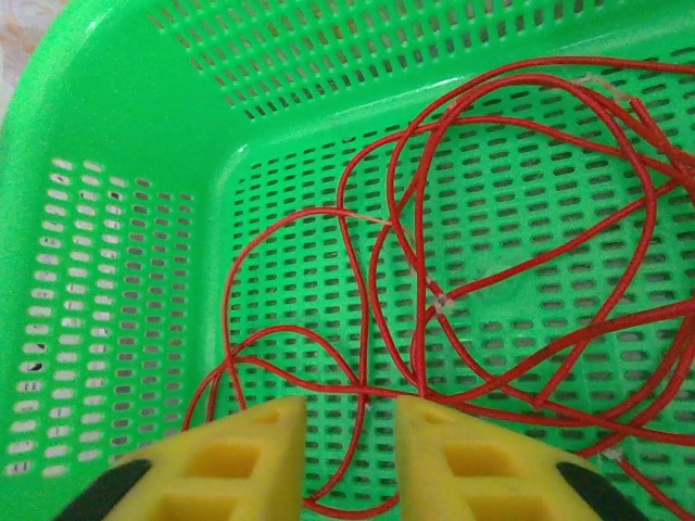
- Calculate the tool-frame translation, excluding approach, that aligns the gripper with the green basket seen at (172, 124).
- 9.2cm to the left and 3.9cm up should do it.
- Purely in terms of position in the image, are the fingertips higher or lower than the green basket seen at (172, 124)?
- The fingertips are lower in the image.
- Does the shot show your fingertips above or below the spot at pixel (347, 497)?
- The fingertips appear above the spot at pixel (347, 497) in the shot.
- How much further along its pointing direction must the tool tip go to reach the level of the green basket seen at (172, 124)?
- Close to 15.5cm.
